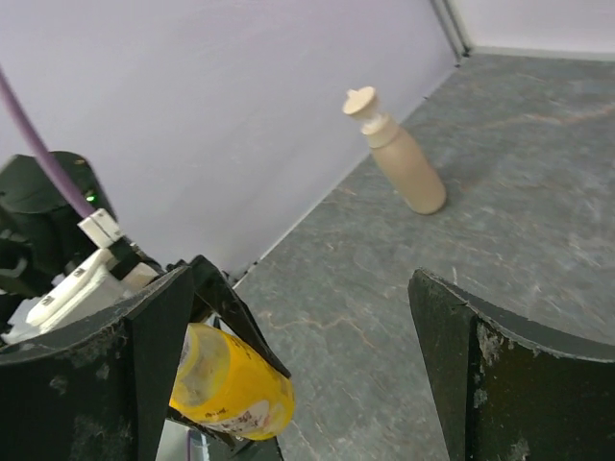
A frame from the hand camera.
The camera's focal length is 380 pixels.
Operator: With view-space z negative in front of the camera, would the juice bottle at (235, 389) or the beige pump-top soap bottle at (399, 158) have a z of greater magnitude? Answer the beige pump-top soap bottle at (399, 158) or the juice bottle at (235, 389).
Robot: the beige pump-top soap bottle
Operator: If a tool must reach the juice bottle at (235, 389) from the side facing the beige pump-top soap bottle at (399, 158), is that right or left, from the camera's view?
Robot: right
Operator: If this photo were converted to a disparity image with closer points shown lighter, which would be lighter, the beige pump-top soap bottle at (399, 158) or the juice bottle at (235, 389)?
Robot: the juice bottle
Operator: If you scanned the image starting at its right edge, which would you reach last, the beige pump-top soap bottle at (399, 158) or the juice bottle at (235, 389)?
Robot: the juice bottle
